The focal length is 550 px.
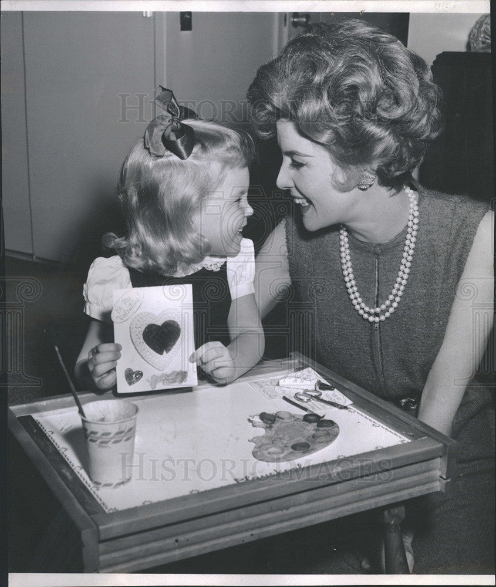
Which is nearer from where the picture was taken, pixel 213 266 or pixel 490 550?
pixel 490 550

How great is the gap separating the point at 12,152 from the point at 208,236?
408 mm

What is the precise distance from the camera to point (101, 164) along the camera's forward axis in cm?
114

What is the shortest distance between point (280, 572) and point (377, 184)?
84cm

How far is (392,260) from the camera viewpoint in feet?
3.80

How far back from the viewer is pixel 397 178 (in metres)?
1.14

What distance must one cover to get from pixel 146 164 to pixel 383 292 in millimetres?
554

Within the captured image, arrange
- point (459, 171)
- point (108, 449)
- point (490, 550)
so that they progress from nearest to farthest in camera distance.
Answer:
point (108, 449)
point (490, 550)
point (459, 171)

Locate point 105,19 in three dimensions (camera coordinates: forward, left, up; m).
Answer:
(1.02, 0.26, 0.50)

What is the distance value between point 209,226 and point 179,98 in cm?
27

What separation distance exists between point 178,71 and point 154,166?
0.80ft

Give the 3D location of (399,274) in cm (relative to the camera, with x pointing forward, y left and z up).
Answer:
(115, -31, 4)

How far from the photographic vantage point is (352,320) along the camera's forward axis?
1.20 meters

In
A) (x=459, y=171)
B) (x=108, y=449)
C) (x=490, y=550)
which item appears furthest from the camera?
(x=459, y=171)

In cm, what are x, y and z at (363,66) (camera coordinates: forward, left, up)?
(101, -21, 42)

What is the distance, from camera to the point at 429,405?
1.09 m

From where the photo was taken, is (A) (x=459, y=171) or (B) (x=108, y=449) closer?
(B) (x=108, y=449)

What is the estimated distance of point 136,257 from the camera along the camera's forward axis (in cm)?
113

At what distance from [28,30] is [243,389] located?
77 centimetres

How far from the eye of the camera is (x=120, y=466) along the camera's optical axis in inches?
28.7

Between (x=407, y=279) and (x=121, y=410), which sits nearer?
(x=121, y=410)

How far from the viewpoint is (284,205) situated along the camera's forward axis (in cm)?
130

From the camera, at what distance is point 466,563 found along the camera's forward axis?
1.01 m
